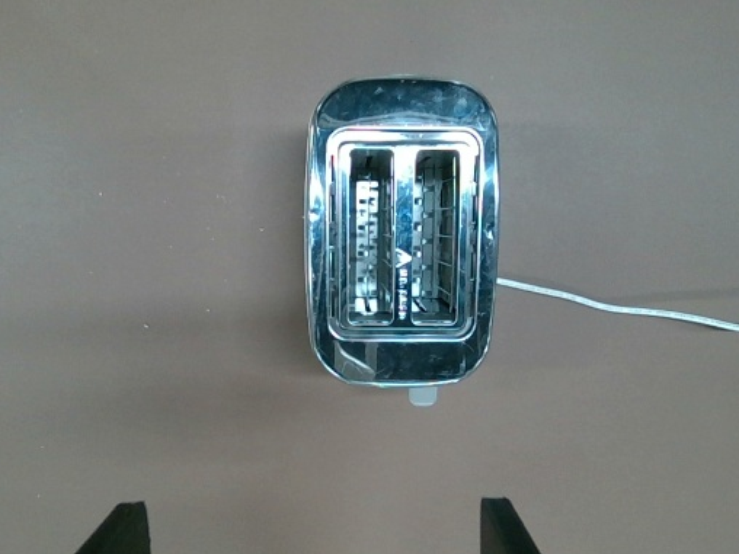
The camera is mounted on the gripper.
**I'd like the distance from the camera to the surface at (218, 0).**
60.5 cm.

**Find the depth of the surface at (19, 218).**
61.8 cm.

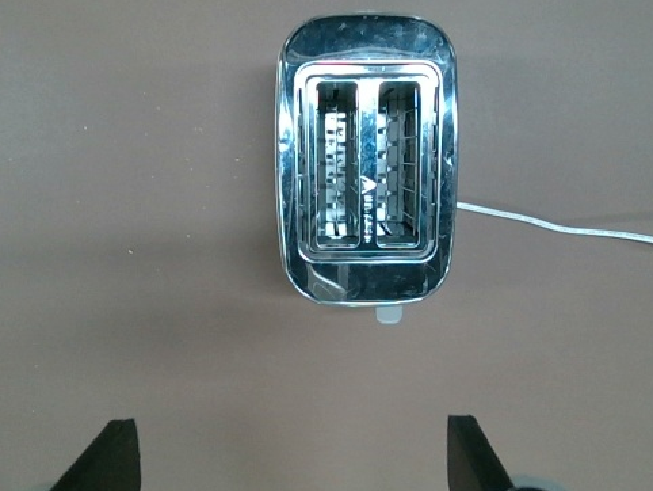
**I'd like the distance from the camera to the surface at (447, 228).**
45.5 cm.

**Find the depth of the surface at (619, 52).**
59.6 cm.

